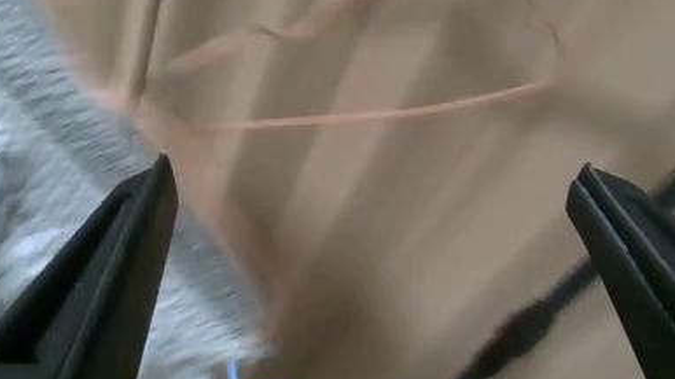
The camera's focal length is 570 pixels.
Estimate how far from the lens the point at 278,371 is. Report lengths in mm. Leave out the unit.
1078
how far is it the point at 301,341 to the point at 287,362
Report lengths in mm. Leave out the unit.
93
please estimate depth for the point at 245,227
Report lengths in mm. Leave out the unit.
912
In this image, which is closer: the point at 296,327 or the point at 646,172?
point at 646,172
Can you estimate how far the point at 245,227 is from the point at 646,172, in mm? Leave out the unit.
583
